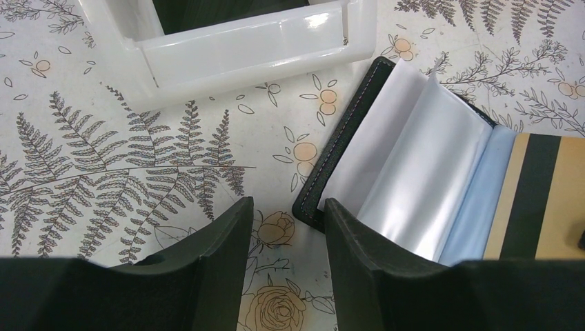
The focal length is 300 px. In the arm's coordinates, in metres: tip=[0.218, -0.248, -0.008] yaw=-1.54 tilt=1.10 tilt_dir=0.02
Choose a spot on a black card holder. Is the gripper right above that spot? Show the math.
Black card holder: pixel (308, 213)
Where the gripper would land: (289, 206)
Offset right in the picture ~ 0.010 m
Offset up in the picture ~ -0.003 m
Picture right, in the arm's axes = (cos(yaw), sin(yaw)) = (cos(-1.54), sin(-1.54)) = (0.031, -1.000)
Picture up, in the arm's axes = (-sin(yaw), cos(yaw)) = (1.000, 0.031)
Move = offset right * picture right + offset up * picture up = 0.010 * (0.031, -1.000) + (-0.003) * (1.000, 0.031) = (-0.003, -0.010) m
New position = tip + move = (0.218, -0.248) + (-0.003, -0.010) = (0.215, -0.258) m
Length of the move = sqrt((-0.003)**2 + (-0.010)**2) = 0.010 m
Lined up (within 0.02 m)? 0.010 < 0.02, so yes
